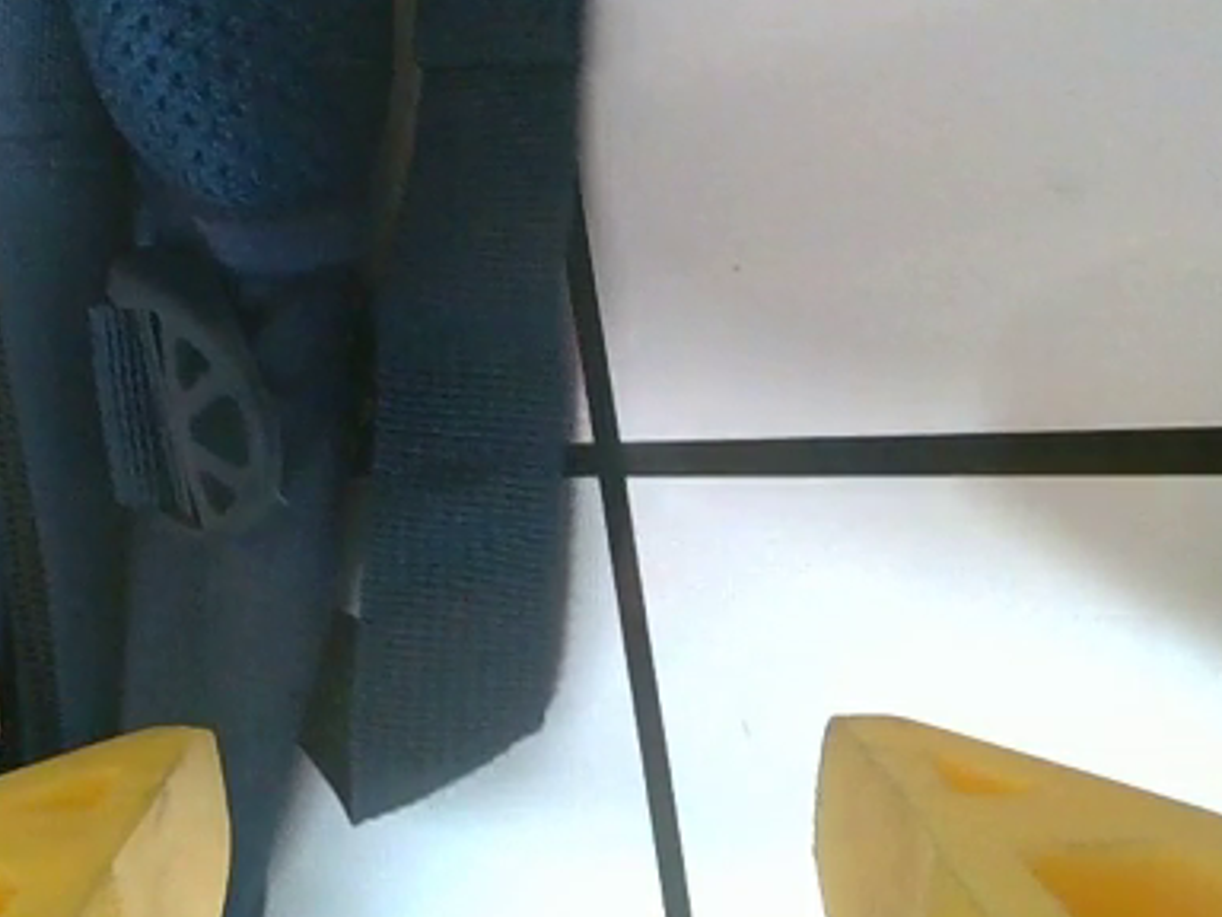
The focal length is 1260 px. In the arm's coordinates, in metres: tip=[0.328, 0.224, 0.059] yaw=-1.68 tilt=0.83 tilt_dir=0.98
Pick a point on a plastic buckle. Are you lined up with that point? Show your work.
Plastic buckle: pixel (198, 415)
Spot straight below the gripper: (839, 620)
Error right in the picture ≈ -0.061 m
Error up in the picture ≈ 0.018 m
Picture right, in the arm's axes = (cos(yaw), sin(yaw)) = (cos(-1.68), sin(-1.68)) = (-0.109, -0.994)
Picture up, in the arm's axes = (-sin(yaw), cos(yaw)) = (0.994, -0.109)
Move = error right · picture right + error up · picture up = -0.061 · (-0.109, -0.994) + 0.018 · (0.994, -0.109) = (0.025, 0.059) m
New position = tip + move = (0.328, 0.224) + (0.025, 0.059) = (0.353, 0.283) m
Distance to move = √(0.025² + 0.059²) = 0.064 m
Lined up (within 0.02 m)? 0.064 ≥ 0.02, so no
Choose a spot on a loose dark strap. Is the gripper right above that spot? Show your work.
Loose dark strap: pixel (469, 374)
Spot straight below the gripper: (839, 620)
Error right in the picture ≈ -0.042 m
Error up in the picture ≈ 0.023 m
Picture right, in the arm's axes = (cos(yaw), sin(yaw)) = (cos(-1.68), sin(-1.68)) = (-0.109, -0.994)
Picture up, in the arm's axes = (-sin(yaw), cos(yaw)) = (0.994, -0.109)
Move = error right · picture right + error up · picture up = -0.042 · (-0.109, -0.994) + 0.023 · (0.994, -0.109) = (0.027, 0.039) m
New position = tip + move = (0.328, 0.224) + (0.027, 0.039) = (0.355, 0.263) m
Distance to move = √(0.027² + 0.039²) = 0.047 m
Lined up (within 0.02 m)? 0.047 ≥ 0.02, so no
